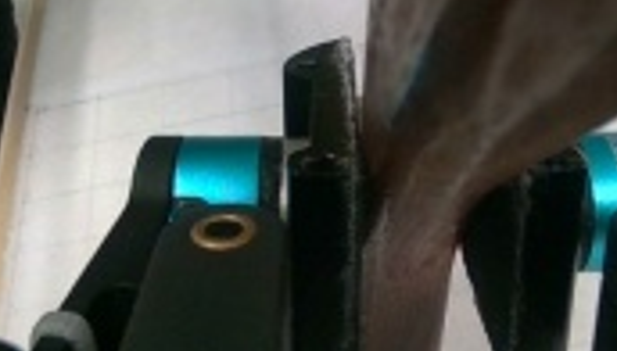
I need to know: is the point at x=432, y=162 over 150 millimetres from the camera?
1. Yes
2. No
2.

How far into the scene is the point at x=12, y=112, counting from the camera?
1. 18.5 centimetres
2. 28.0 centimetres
2.

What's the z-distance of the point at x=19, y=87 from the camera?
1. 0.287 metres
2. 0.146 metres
1.

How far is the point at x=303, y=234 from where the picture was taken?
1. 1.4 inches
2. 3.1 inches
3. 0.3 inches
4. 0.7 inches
2.

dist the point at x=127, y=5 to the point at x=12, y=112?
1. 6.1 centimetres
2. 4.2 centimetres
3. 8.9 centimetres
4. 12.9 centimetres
1.

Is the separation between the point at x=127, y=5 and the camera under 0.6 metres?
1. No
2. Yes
2.

